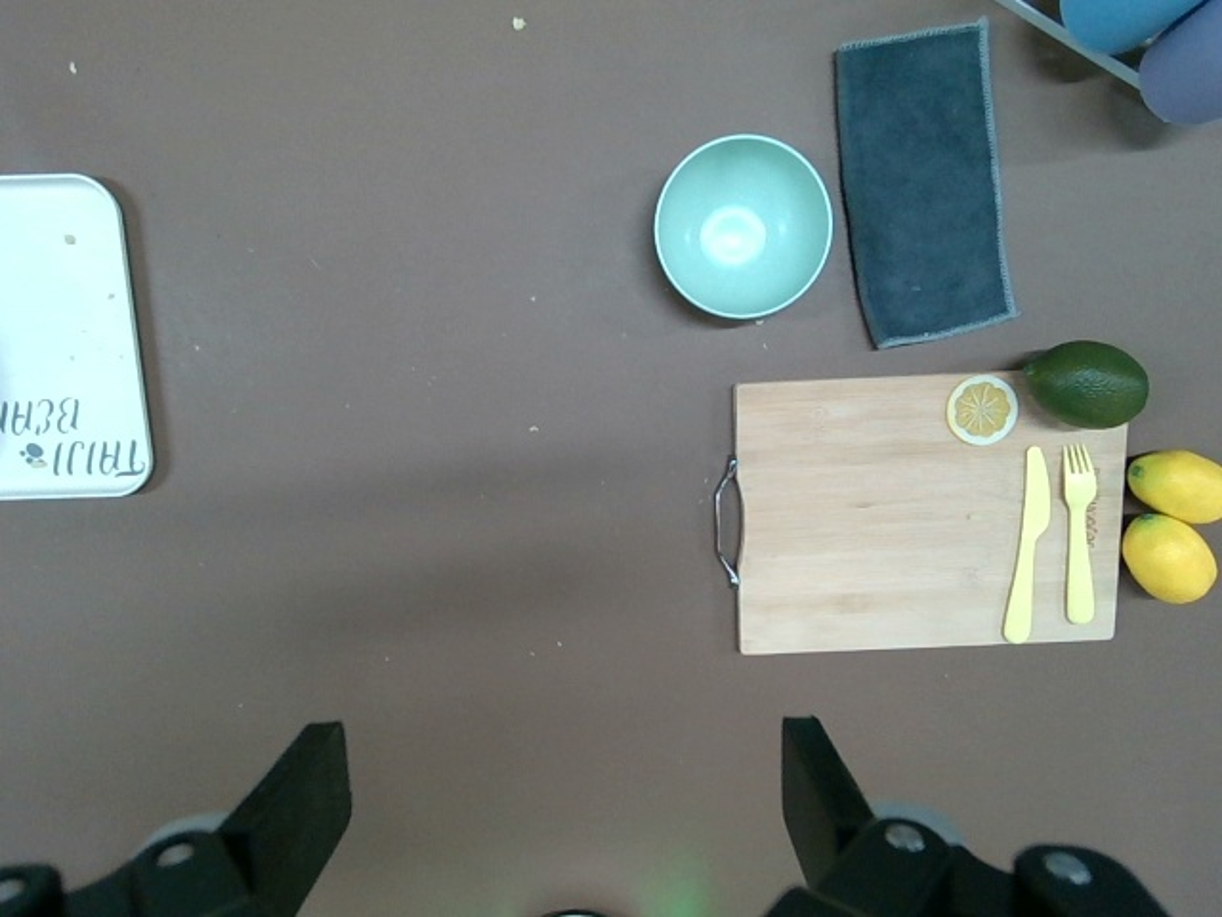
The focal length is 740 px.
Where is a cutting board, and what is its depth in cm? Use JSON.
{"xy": [881, 520], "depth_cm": 63.0}
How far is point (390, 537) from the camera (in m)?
0.642
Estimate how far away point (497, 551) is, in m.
0.644
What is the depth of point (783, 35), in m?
0.576
